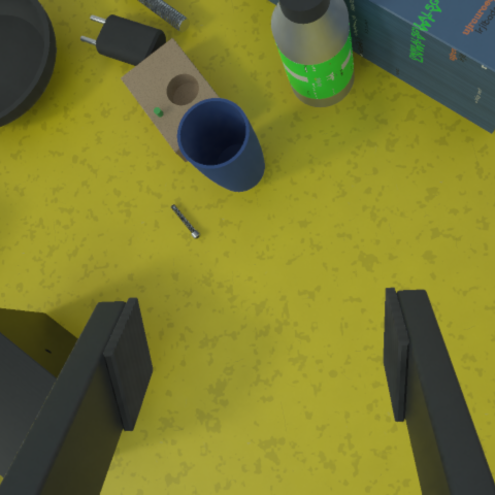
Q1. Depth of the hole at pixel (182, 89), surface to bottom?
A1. ~1.4 cm.

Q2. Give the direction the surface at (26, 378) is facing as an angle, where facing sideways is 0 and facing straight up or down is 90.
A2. ~90 deg.

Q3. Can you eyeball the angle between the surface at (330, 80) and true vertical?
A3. ~0 deg.

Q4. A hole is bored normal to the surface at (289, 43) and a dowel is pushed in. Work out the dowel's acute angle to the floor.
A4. ~27 deg.

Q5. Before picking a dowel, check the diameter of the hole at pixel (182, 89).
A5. ~2.5 cm.

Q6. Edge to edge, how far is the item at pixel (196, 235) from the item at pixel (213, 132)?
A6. ~3.4 cm.

